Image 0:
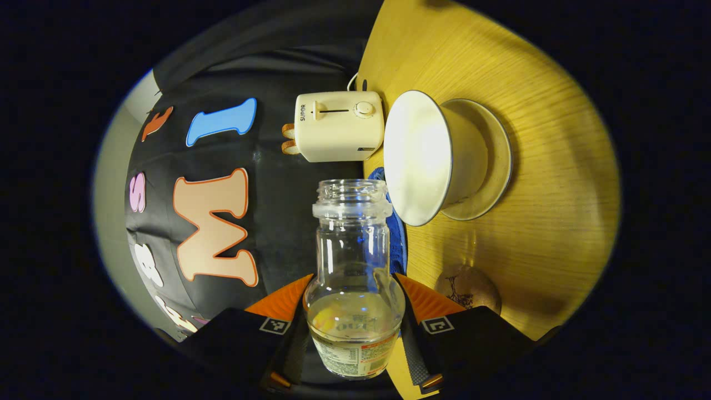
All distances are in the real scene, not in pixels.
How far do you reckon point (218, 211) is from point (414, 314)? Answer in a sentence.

My estimate is 506 millimetres.

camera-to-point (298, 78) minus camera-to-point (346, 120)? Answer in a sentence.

Point (298, 78) is 165 millimetres farther back.

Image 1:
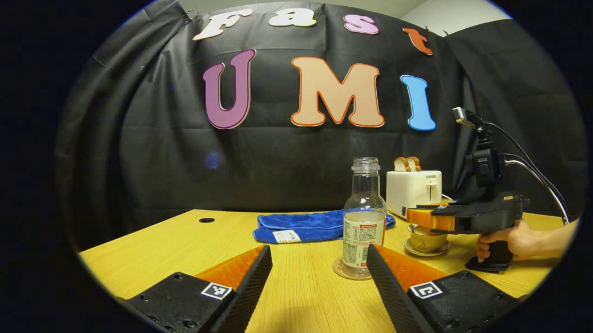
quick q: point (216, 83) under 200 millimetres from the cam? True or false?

False.

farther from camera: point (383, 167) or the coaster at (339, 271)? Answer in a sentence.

That's point (383, 167).

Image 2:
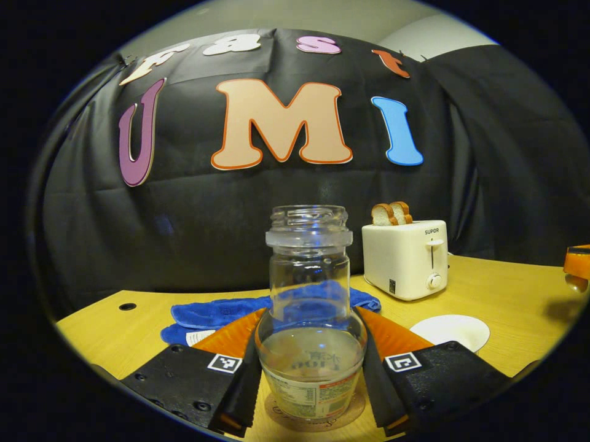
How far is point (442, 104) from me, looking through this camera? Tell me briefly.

539 millimetres, roughly.

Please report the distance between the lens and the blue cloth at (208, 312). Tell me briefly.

Estimated at 283 millimetres.

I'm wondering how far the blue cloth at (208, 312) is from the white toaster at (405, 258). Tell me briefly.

About 363 millimetres apart.

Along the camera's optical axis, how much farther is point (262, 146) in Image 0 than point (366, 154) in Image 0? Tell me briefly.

About 56 millimetres.

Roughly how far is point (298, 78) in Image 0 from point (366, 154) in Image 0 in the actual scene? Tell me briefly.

About 415 millimetres apart.

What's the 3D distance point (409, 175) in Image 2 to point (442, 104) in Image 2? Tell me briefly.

546 millimetres

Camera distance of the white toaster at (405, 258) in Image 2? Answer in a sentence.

The depth is 300 millimetres.

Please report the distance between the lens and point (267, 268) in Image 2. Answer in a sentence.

Point (267, 268) in Image 2 sits about 462 millimetres away.

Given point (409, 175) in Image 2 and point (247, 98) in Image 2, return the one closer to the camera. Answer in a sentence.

The nearer one is point (247, 98) in Image 2.

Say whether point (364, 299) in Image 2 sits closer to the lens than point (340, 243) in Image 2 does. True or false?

False.

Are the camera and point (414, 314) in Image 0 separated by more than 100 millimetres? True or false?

False.

